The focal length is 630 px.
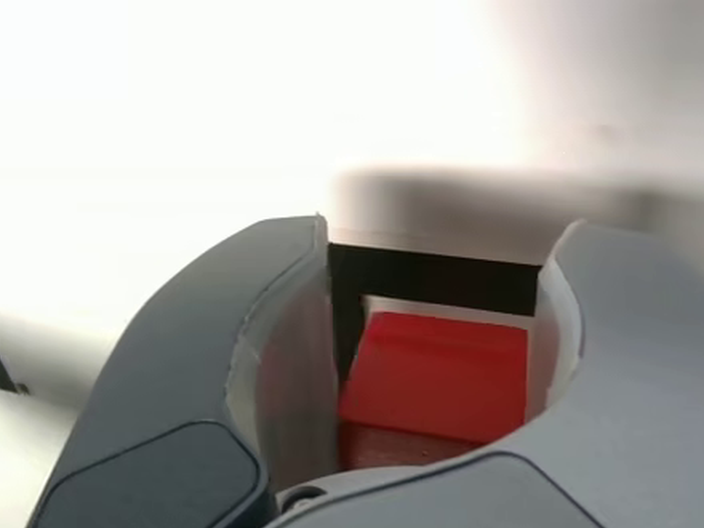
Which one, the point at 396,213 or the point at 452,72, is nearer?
the point at 452,72

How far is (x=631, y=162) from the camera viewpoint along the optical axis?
153mm

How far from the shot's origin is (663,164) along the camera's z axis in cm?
15.1

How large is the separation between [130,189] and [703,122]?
16.6 centimetres

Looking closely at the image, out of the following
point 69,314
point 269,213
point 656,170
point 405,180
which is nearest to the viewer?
point 656,170

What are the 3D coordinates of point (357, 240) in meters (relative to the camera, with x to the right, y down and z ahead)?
(0.002, -0.007, 0.190)

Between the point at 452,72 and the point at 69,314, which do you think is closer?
the point at 452,72

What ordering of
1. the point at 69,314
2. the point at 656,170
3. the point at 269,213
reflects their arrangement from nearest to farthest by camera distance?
the point at 656,170 < the point at 269,213 < the point at 69,314

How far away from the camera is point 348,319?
0.207 metres

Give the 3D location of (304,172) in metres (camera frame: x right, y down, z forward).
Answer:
(-0.014, -0.027, 0.183)

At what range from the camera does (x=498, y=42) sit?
14.8 cm

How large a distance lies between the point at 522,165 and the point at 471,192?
0.015m

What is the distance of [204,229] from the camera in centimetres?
20.6

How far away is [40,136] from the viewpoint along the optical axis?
20.6cm

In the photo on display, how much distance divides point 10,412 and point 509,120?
0.292 metres

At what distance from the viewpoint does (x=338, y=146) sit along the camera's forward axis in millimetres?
175

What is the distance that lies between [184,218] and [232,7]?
0.072 meters

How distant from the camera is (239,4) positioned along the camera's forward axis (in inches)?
6.33

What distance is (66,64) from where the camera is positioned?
0.187m

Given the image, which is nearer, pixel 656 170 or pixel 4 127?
pixel 656 170

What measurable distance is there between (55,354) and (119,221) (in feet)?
0.313

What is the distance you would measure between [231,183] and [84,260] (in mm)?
79

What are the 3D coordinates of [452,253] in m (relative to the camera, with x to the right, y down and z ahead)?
(0.029, -0.003, 0.183)
